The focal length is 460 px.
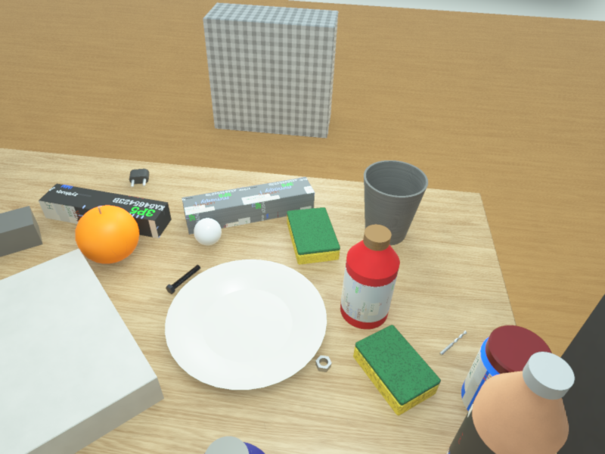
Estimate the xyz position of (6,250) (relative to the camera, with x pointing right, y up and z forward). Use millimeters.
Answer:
(-421, -34, 660)

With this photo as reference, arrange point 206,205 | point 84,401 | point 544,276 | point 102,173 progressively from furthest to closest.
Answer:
point 544,276 > point 102,173 > point 206,205 > point 84,401

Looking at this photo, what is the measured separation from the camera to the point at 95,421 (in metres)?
0.455

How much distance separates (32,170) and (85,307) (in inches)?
16.04

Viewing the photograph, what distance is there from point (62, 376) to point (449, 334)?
0.444 m

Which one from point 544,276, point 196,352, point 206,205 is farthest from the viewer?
point 544,276

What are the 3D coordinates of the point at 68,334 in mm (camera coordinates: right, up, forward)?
(-260, -119, 515)

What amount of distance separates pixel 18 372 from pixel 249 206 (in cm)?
36.2

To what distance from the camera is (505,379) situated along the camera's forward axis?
14.18 inches

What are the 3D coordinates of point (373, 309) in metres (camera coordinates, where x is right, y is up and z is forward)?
(0.086, -0.099, 0.558)

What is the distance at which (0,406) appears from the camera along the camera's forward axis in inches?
17.72

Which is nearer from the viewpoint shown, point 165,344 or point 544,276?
point 165,344

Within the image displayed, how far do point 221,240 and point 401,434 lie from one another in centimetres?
36.8

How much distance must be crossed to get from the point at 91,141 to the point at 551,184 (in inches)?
95.60

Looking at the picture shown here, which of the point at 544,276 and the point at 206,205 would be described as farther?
the point at 544,276

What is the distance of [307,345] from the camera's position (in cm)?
54.8

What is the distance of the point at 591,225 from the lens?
2.106m

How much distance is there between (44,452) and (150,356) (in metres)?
0.141

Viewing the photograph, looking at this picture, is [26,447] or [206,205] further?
[206,205]

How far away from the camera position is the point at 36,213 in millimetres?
736

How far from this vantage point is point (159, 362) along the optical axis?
0.542 metres

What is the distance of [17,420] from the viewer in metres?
0.440

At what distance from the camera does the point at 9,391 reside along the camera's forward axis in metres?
0.462
